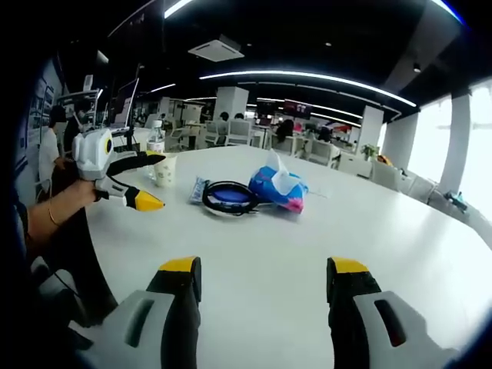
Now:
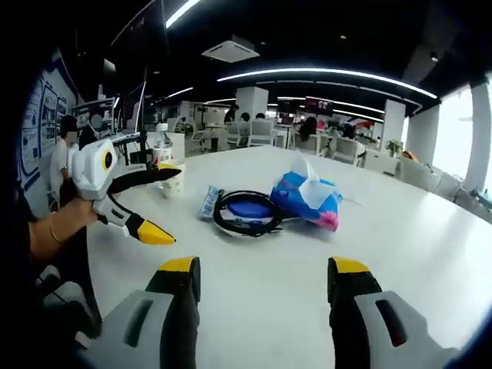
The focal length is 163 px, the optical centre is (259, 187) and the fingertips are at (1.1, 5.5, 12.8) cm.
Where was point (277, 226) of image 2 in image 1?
[254, 208]
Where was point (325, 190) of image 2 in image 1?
[293, 181]
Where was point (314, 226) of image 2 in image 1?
[285, 210]
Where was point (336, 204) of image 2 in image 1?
[301, 192]
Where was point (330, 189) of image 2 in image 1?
[297, 180]
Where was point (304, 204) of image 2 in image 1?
[276, 192]
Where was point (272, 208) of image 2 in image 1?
[250, 196]
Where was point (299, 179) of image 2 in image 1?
[272, 172]
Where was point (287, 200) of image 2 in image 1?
[262, 188]
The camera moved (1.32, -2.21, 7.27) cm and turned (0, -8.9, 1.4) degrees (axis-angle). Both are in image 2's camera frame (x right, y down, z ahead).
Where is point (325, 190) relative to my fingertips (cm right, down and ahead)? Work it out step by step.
Match in image 1: (293, 181)
Lens distortion: too large to triangulate
Depth by eye ≈ 27.4 cm
Right of the camera ≈ 11.7 cm
Down from the camera ≈ 0.5 cm
From the fingertips = (right, down, depth) − fingertips = (11.7, 0.5, 27.4) − (1.1, 5.5, 12.8) = (10.6, -5.0, 14.6) cm
Between the fingers? no
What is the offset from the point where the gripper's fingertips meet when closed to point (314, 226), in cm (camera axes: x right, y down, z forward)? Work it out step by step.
Match in image 1: (285, 210)
Lens distortion: too large to triangulate
Depth by eye ≈ 31.1 cm
Right of the camera ≈ 11.2 cm
Down from the camera ≈ 8.0 cm
From the fingertips = (right, down, depth) − fingertips = (11.2, 8.0, 31.1) − (1.1, 5.5, 12.8) = (10.1, 2.5, 18.3) cm
Between the fingers? no
